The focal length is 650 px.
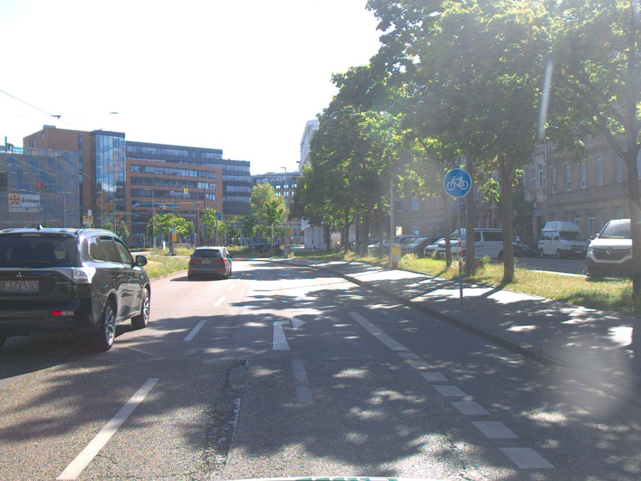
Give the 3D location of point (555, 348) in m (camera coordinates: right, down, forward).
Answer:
(3.37, 1.47, 9.32)

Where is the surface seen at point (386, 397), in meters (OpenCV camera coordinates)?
(0.67, 1.53, 6.62)

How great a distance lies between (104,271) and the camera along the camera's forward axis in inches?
350

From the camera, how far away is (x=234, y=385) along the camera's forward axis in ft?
23.5

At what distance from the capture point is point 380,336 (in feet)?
36.6

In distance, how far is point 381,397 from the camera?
6592 mm

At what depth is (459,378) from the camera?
7.50 meters

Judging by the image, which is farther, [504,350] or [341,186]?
[341,186]

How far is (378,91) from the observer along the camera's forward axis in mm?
20686

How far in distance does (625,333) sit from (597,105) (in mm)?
6016

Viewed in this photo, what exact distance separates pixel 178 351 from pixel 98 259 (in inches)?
66.4

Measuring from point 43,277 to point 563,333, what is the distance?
7.75m

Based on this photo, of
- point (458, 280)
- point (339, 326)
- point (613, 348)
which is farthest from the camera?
point (458, 280)

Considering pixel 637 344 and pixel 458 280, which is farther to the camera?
pixel 458 280

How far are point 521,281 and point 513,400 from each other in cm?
1375

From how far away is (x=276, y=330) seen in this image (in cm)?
1185

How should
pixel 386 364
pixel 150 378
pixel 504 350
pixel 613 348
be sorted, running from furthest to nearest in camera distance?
1. pixel 504 350
2. pixel 613 348
3. pixel 386 364
4. pixel 150 378

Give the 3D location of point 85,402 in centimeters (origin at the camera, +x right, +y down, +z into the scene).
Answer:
(-233, 153, 639)

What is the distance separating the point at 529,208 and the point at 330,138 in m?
22.1

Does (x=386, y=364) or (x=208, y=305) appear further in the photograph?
(x=208, y=305)

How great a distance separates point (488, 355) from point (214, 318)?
255 inches

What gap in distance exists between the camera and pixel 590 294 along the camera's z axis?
1503 cm

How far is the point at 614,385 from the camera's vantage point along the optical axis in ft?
23.5
